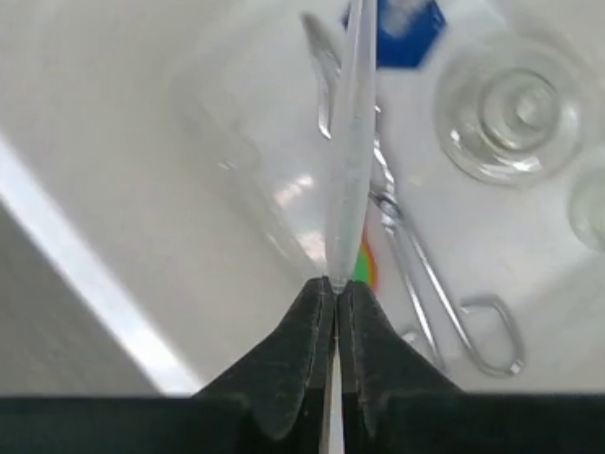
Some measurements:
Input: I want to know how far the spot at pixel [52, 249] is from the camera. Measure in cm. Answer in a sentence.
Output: The image puts the spot at pixel [52, 249] at a depth of 20.3 cm.
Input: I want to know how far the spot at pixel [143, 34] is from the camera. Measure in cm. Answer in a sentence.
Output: The image puts the spot at pixel [143, 34] at a depth of 31.6 cm.
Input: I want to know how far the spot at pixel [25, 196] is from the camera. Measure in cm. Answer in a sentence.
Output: The image puts the spot at pixel [25, 196] at a depth of 20.2 cm.
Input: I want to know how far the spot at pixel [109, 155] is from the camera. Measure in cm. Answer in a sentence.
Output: The image puts the spot at pixel [109, 155] at a depth of 26.6 cm.
